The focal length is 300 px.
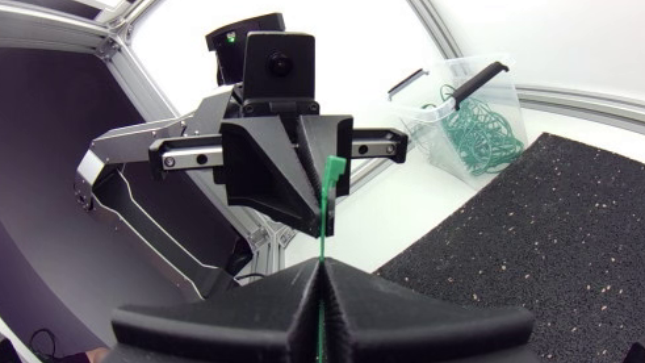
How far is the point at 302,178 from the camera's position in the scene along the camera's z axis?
11.6cm

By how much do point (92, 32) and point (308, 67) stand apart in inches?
27.27

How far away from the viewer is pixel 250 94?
181mm

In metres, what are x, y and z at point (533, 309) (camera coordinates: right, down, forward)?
(0.218, 0.132, 0.230)

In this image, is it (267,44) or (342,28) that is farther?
(342,28)

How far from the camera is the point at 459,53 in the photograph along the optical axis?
2.367 ft

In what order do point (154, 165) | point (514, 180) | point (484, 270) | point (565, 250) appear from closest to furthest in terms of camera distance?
point (154, 165) → point (565, 250) → point (484, 270) → point (514, 180)

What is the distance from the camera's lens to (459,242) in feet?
1.273

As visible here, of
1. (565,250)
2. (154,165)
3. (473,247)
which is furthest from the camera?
(473,247)

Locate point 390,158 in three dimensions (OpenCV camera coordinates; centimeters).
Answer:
(4.6, -1.6, 19.9)

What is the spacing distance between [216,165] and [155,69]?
0.705 meters

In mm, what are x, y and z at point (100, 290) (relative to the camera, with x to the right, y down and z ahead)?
(-1043, 504, 1048)

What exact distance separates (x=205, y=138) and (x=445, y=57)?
0.777 meters

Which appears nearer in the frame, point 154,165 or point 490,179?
point 154,165

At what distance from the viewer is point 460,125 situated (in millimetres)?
420

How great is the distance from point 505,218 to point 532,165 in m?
0.118

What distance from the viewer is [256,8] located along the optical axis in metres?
0.665

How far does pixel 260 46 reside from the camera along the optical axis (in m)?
0.170

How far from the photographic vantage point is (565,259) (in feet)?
0.794

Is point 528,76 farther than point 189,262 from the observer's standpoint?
Yes

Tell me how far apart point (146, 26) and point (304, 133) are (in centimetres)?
78.6

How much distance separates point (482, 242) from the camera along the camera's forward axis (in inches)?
14.08
